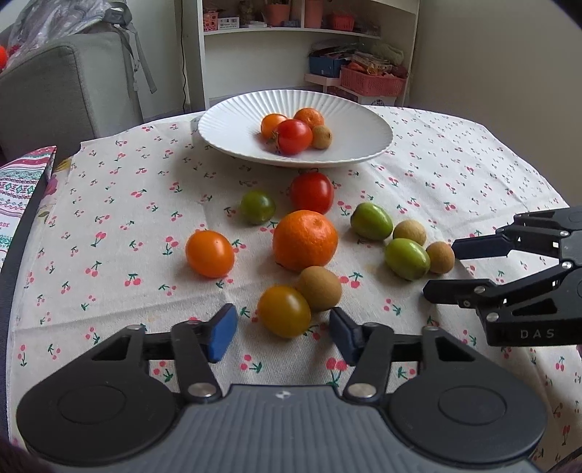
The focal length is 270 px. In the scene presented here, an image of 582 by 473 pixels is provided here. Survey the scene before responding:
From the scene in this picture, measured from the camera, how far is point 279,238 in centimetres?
17.0

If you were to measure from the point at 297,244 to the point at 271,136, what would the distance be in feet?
0.53

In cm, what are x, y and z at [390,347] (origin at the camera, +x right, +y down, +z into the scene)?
(3.5, 3.2, 8.0)

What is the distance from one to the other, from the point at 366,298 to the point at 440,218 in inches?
5.19

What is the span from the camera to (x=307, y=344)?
5.97 inches

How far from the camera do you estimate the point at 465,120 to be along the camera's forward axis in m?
0.45

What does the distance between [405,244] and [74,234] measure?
0.28 m

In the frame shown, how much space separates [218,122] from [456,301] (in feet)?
0.93

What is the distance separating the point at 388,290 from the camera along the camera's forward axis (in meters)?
0.18

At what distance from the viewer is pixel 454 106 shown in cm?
92.9

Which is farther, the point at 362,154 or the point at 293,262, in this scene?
the point at 362,154

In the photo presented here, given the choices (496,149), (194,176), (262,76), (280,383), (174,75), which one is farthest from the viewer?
(262,76)

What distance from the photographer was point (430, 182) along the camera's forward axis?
0.27 metres

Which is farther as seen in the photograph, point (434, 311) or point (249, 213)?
point (249, 213)

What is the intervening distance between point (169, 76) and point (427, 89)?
1196mm

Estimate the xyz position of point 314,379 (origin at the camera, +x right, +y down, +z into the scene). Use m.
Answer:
(0.017, 0.072, 0.137)

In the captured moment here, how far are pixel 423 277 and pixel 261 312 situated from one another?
12.4 cm

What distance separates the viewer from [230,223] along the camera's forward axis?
21.5cm

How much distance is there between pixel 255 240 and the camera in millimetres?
204

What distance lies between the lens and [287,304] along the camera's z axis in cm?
14.5

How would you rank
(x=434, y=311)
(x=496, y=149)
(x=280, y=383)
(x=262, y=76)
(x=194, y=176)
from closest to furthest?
1. (x=280, y=383)
2. (x=434, y=311)
3. (x=194, y=176)
4. (x=496, y=149)
5. (x=262, y=76)

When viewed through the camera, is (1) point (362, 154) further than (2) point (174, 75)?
No

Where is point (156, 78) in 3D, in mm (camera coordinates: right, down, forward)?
(-540, -733, 902)
